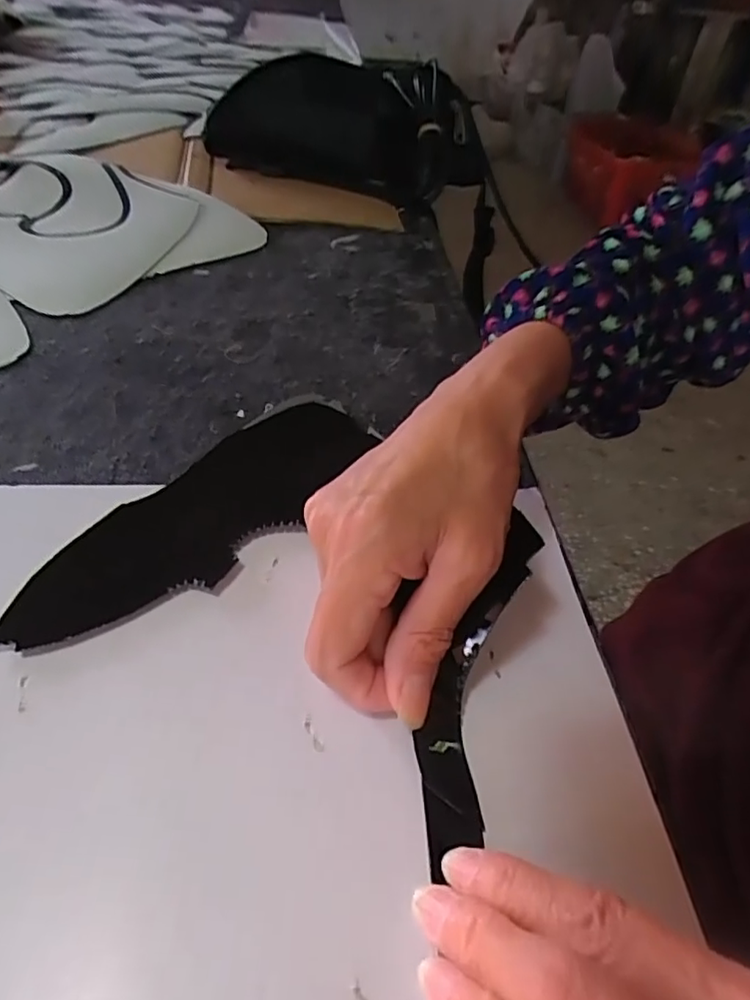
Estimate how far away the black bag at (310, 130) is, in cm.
53.9
